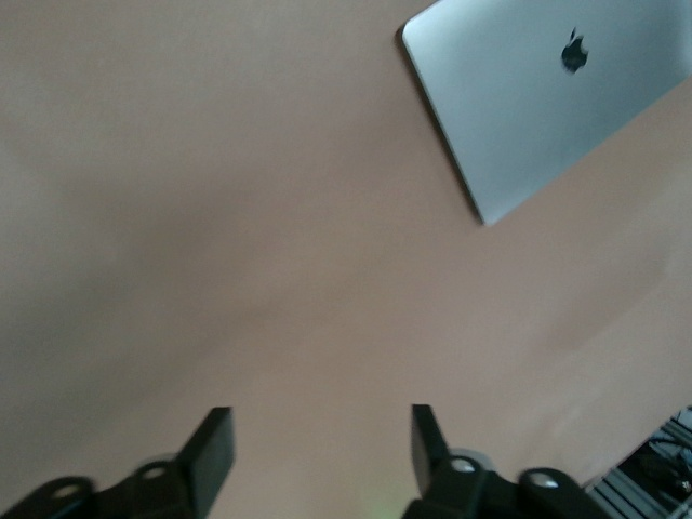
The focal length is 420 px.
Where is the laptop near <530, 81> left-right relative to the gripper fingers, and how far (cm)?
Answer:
18.3 to the right
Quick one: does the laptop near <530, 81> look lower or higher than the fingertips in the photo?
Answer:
higher
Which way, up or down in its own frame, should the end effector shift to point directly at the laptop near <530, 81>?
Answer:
up
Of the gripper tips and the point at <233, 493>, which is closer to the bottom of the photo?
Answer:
the point at <233, 493>
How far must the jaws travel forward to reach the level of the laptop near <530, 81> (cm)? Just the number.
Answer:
25.4
